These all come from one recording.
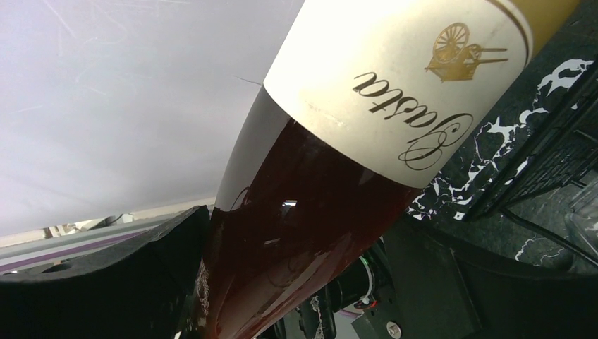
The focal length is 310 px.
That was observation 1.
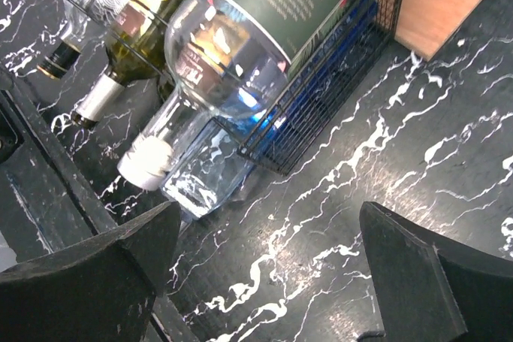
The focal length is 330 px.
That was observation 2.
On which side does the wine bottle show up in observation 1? Right.
